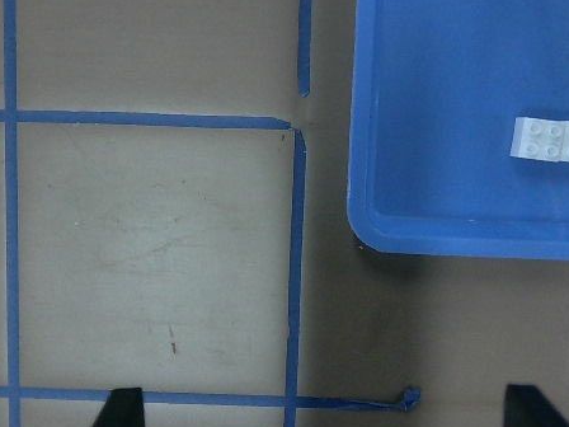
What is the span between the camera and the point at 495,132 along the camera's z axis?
481 mm

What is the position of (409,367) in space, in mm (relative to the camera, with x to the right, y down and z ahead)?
(108, 133, 515)

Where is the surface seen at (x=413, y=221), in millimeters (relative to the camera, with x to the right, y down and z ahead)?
(107, 7, 491)

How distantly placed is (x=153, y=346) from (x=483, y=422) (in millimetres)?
294

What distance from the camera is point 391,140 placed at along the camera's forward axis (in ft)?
1.58

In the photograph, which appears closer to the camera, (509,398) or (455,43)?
(509,398)

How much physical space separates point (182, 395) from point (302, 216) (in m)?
0.19

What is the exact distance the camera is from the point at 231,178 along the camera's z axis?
48.9 cm

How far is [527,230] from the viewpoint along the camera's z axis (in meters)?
0.48

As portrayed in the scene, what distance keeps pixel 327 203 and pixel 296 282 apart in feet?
0.24

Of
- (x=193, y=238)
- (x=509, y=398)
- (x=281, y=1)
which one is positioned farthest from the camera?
(x=193, y=238)

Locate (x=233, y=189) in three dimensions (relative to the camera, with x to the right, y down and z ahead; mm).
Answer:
(-43, -20, 491)

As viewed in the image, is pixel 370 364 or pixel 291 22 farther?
pixel 370 364

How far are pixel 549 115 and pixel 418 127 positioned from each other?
0.11m

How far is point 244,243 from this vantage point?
498 millimetres

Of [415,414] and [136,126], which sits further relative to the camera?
[415,414]

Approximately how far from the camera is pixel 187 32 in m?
0.47

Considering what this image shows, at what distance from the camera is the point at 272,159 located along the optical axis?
487 millimetres

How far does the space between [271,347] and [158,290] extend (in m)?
0.11

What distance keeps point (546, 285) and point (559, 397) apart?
0.10 metres

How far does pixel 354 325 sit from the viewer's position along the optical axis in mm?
509

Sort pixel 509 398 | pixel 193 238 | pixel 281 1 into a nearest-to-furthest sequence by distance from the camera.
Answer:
pixel 509 398, pixel 281 1, pixel 193 238

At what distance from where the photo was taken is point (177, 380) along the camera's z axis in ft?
1.70
